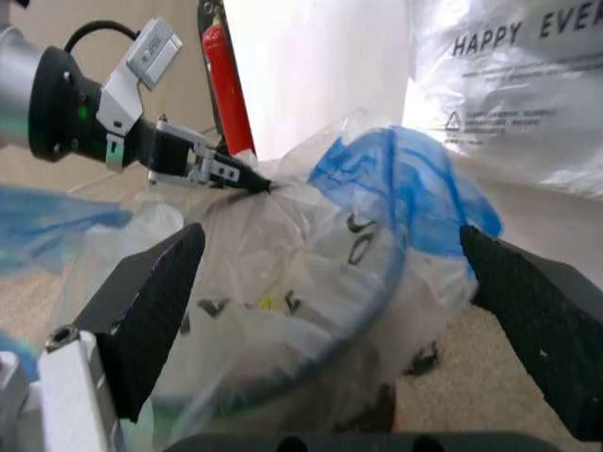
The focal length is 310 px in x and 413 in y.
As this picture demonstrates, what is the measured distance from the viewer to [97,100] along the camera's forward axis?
25.0cm

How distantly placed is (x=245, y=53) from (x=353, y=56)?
0.445 m

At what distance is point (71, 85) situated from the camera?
24.3cm

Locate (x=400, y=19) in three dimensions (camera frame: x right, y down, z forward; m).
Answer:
(0.146, -0.223, 0.430)

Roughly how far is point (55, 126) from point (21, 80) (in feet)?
0.097

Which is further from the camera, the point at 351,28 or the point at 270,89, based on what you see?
the point at 270,89

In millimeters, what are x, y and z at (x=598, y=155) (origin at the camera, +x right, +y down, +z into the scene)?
(252, -46, 254)

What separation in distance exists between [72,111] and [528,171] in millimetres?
415

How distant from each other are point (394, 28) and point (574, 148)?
10.37 inches

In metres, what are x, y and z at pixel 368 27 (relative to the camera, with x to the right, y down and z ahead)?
(0.112, -0.239, 0.481)

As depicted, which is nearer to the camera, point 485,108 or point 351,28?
point 485,108

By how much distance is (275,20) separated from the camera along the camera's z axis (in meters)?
0.684

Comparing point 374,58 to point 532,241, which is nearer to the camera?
point 532,241

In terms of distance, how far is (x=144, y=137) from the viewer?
263mm

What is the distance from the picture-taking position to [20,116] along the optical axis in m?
0.230

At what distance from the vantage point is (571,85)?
25.8 centimetres

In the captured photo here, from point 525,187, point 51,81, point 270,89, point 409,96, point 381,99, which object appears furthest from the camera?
point 270,89

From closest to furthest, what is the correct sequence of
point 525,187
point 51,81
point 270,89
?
point 51,81, point 525,187, point 270,89

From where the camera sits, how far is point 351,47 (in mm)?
520

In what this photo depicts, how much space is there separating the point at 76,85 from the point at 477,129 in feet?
1.260

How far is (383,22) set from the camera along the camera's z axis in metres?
0.455

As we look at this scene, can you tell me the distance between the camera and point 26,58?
228 millimetres

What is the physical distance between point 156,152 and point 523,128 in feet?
1.126
